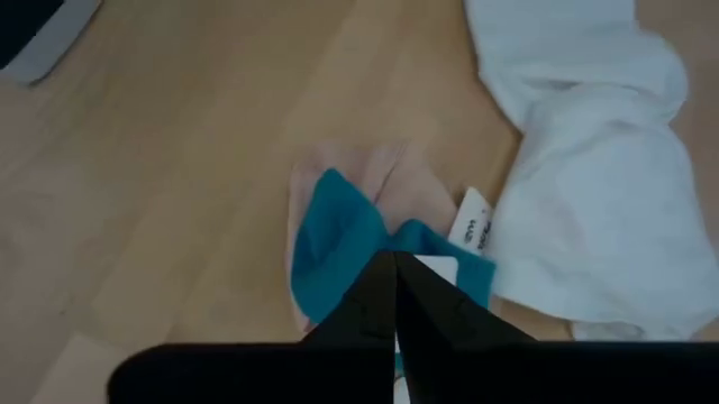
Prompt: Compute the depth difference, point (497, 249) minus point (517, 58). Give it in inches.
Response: -1.3 inches.

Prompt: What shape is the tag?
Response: The tag is a small rectangular strip.

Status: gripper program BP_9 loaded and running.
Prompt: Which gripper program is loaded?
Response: The loaded gripper program is BP_9.

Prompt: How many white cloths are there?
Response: Just one

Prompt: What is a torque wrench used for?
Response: It tightens bolts or nuts to a specific torque.

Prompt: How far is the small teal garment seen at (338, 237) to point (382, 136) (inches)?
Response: 2.8 inches.

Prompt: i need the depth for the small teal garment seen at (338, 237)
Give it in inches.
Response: 7.5 inches.

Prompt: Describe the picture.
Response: A dark gripper is over a teal and a pink piece of fabric on a wooden surface, with a white cloth to the right and a dark object in the top left corner.

